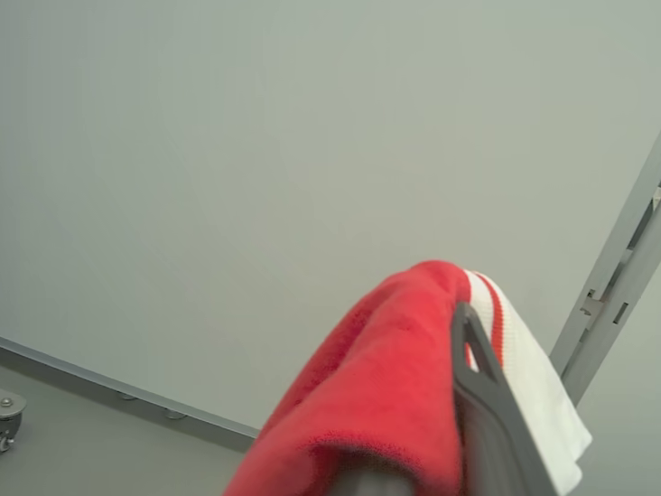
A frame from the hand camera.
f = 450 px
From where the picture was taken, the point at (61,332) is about 0.82 m away.
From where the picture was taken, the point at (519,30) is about 0.52 m away.
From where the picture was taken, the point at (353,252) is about 0.65 m away.
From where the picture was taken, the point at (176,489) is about 0.73 m away.
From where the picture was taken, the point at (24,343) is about 0.85 m away.
